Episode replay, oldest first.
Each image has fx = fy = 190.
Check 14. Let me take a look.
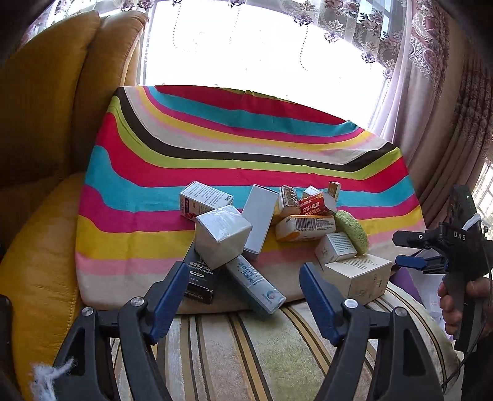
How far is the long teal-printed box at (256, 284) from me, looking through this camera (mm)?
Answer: Roughly 178 mm.
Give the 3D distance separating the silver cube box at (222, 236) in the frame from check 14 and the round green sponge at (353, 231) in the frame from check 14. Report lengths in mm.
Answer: Roughly 179 mm.
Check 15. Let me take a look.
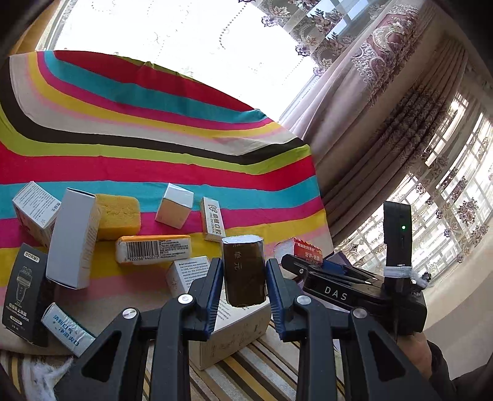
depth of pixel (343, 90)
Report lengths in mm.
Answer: Roughly 474 mm.
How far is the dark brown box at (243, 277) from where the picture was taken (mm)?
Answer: Roughly 108 mm.
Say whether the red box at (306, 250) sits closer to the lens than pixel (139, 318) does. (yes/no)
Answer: No.
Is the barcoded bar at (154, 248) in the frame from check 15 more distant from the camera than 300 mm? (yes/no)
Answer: No.
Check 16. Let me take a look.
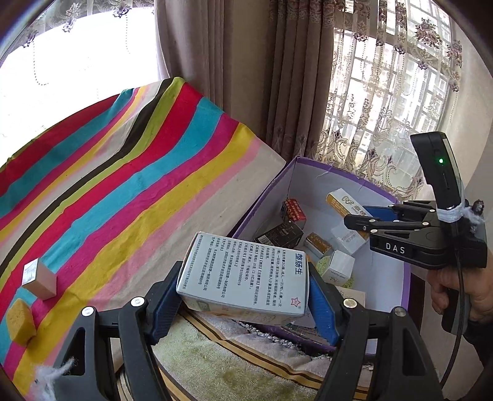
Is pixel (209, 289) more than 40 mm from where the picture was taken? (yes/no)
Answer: Yes.
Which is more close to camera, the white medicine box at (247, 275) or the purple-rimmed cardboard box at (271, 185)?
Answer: The white medicine box.
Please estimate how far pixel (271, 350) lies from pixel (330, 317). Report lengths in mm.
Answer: Roughly 95 mm.
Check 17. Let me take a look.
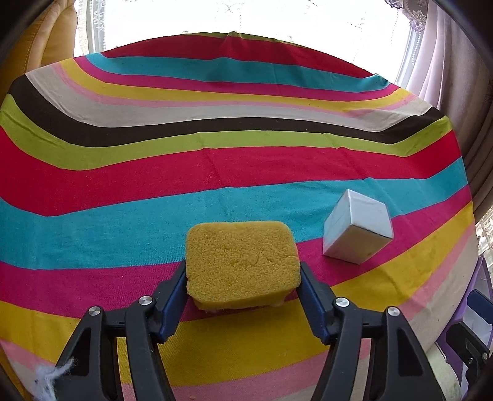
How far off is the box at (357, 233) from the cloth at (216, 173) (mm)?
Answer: Roughly 137 mm.
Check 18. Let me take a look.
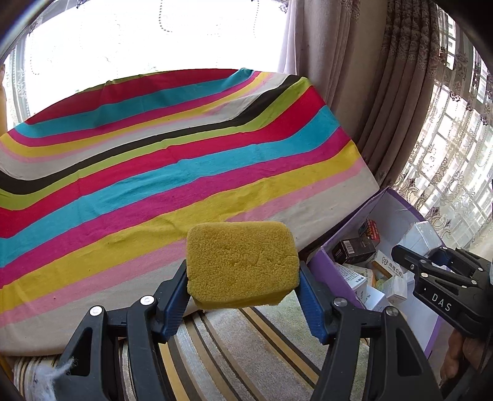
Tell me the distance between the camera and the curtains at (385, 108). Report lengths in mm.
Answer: Roughly 624 mm.
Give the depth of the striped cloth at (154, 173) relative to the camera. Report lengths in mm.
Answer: Roughly 277 mm.
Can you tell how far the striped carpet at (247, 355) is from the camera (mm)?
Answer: Roughly 109 mm.
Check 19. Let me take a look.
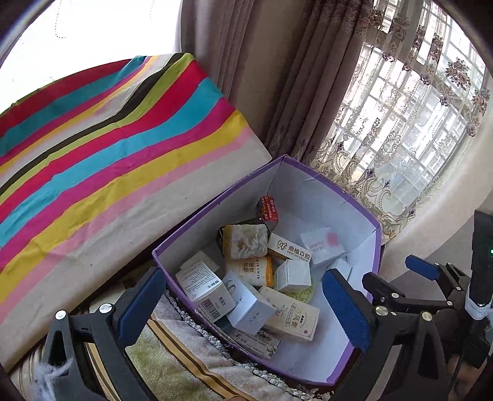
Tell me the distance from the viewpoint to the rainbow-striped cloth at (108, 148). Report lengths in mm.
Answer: Roughly 269 mm.
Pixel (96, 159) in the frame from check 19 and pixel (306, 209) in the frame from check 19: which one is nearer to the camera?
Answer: Pixel (96, 159) in the frame from check 19.
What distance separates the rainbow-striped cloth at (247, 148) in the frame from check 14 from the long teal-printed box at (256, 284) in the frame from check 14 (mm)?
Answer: Roughly 407 mm.
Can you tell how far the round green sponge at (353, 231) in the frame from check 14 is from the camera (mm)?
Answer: Roughly 223 mm.
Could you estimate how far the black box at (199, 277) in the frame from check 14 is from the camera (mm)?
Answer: Roughly 165 mm.
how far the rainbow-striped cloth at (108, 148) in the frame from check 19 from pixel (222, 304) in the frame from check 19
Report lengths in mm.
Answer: Roughly 324 mm.
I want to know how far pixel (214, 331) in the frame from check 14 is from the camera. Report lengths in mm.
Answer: Roughly 157 mm.
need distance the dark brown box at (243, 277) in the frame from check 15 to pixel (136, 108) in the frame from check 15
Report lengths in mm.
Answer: Roughly 538 mm.
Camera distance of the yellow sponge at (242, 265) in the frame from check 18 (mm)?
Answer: Roughly 97 mm.
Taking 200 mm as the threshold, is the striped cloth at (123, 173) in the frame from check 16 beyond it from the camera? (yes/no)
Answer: Yes.
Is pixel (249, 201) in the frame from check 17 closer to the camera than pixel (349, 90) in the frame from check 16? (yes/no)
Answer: Yes.
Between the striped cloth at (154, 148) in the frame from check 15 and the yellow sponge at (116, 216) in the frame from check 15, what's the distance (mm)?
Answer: Roughly 232 mm.
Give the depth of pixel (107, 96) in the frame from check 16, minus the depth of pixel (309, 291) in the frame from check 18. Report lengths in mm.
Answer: 351 mm.
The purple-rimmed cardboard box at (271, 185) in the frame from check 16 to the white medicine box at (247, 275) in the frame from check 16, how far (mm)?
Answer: Roughly 223 mm.
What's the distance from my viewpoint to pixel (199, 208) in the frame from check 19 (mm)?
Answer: Roughly 234 mm.
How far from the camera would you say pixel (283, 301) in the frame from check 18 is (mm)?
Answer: Roughly 162 mm.
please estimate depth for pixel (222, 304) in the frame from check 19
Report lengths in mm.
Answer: Roughly 181 mm.
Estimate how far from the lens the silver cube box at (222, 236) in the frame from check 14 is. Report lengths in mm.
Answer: Roughly 151 mm.
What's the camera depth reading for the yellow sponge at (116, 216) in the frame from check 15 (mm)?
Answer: Roughly 176 mm.
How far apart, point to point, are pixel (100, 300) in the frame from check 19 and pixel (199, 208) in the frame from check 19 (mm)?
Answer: Roughly 164 mm.
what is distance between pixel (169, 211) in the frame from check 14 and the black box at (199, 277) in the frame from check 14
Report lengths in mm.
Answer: Roughly 143 mm.
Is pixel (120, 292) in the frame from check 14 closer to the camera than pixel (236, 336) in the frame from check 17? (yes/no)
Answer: No.
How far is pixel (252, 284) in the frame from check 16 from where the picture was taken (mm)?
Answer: Roughly 90 mm.
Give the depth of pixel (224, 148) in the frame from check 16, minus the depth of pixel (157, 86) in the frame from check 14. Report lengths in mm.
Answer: -89 mm.
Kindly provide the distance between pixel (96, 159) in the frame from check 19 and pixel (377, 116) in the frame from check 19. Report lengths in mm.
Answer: Roughly 1085 mm.
